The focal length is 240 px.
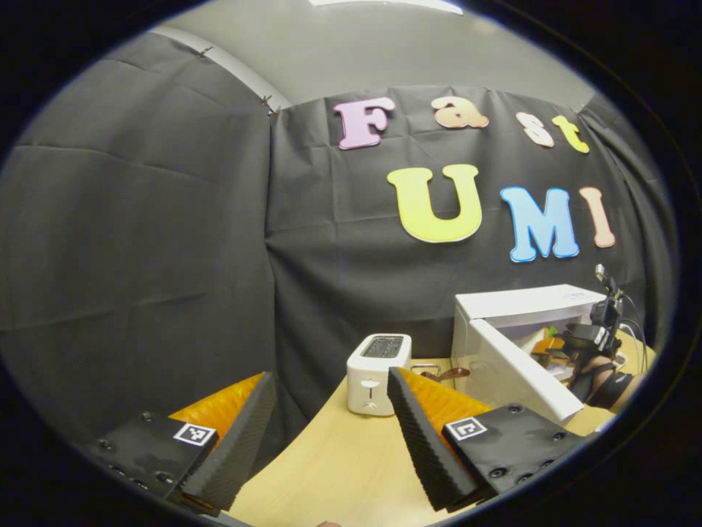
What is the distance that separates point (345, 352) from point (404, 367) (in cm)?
43.8

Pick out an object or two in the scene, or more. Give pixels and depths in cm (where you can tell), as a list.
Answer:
- table [325, 468]
- toaster [376, 372]: 44.0 cm

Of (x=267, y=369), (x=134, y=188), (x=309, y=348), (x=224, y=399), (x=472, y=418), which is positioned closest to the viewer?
(x=472, y=418)

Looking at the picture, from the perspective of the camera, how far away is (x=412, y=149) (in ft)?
2.777

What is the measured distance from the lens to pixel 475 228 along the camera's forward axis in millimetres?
759

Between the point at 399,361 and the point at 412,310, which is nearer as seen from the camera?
the point at 399,361

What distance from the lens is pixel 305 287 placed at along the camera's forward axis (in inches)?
34.57

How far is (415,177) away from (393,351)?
69.5 cm

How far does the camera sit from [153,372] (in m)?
0.363

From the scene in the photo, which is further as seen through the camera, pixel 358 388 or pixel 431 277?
pixel 431 277

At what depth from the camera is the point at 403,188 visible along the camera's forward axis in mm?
825

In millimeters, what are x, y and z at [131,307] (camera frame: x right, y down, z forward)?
(-515, 117, 360)

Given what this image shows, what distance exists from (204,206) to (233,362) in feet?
1.904

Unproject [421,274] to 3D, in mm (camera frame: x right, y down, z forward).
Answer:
(247, 41, 791)

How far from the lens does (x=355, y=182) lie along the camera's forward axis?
874 mm

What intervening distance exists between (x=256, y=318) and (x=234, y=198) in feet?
1.651

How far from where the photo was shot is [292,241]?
0.887m

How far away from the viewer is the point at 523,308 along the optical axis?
426 mm
